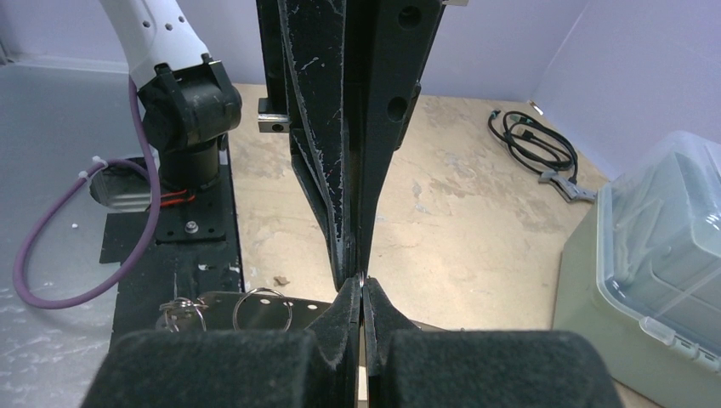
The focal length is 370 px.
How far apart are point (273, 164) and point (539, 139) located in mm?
554

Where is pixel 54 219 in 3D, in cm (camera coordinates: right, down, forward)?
(-31.9, 1.1, 37.2)

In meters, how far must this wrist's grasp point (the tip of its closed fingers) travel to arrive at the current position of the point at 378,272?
0.288

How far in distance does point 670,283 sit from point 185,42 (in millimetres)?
482

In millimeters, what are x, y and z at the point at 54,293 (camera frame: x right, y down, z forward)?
(-277, 75, 322)

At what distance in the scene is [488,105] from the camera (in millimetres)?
832

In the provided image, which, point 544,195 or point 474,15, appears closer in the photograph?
point 544,195

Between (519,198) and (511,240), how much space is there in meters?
0.110

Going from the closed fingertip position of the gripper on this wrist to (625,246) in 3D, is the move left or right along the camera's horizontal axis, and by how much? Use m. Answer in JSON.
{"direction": "right", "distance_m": 0.253}

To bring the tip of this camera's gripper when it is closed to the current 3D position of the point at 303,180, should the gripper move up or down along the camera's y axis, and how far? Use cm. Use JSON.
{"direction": "up", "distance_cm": 4.1}

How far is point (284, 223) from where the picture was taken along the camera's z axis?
450 millimetres

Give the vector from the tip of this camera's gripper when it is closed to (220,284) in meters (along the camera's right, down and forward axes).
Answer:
(-0.146, 0.050, 0.223)

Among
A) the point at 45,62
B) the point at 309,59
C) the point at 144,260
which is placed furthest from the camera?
the point at 45,62

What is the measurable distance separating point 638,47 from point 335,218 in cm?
82.1

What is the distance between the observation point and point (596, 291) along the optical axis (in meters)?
0.345

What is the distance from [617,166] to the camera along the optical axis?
74.3 cm

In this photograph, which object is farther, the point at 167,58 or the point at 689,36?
the point at 689,36

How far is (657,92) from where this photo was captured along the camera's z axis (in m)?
0.668

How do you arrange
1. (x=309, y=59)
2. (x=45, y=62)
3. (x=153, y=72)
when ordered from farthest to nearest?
(x=45, y=62), (x=153, y=72), (x=309, y=59)

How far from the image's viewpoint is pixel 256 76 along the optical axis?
2.202 feet

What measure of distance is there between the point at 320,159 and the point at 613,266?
33.9cm

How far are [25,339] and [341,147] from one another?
1.086ft

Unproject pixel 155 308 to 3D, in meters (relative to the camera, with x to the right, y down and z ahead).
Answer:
(-0.194, 0.091, 0.335)

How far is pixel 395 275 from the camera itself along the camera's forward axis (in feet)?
1.422

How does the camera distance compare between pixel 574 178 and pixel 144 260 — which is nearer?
pixel 144 260

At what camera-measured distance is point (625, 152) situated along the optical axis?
72.7 cm

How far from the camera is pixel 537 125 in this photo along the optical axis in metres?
0.797
